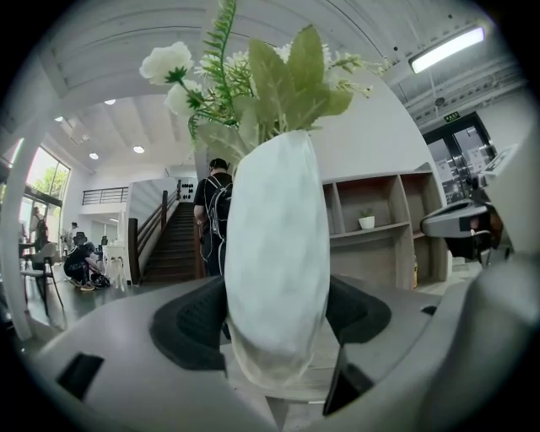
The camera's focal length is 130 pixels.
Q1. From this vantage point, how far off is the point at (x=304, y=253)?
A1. Around 64 millimeters.

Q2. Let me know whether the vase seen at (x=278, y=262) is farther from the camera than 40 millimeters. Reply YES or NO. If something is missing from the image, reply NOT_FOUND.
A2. YES.

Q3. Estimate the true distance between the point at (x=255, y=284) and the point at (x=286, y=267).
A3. Around 18 millimeters.

